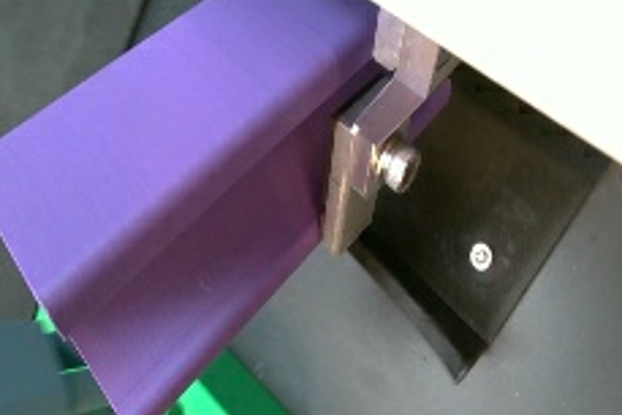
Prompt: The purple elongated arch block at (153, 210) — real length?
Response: The length of the purple elongated arch block at (153, 210) is about 9.7 centimeters.

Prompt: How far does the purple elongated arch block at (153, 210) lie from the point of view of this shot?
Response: The distance between the lens and the purple elongated arch block at (153, 210) is 8.8 centimeters.

